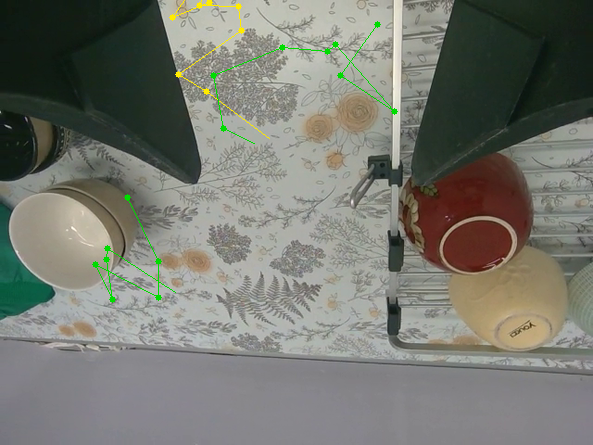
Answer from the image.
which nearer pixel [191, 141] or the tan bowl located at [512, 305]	pixel [191, 141]
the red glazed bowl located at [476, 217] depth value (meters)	0.276
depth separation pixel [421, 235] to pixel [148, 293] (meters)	0.232
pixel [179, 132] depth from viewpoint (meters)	0.127
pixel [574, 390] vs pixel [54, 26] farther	pixel [574, 390]
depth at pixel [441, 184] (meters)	0.296
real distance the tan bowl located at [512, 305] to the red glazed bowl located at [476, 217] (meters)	0.106
